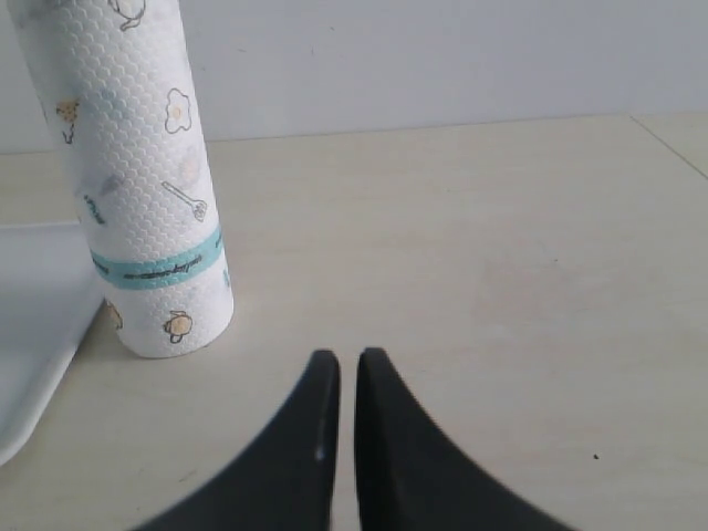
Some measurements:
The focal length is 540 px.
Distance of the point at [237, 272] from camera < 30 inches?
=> Yes.
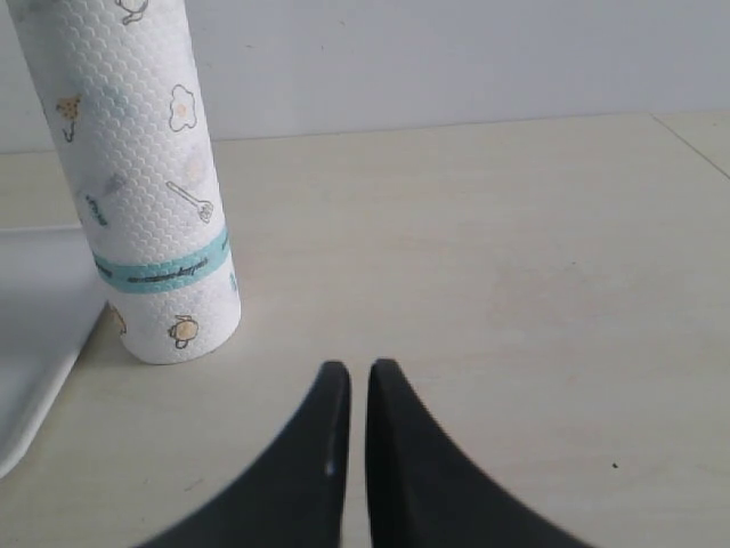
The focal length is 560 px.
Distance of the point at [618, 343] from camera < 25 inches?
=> Yes.
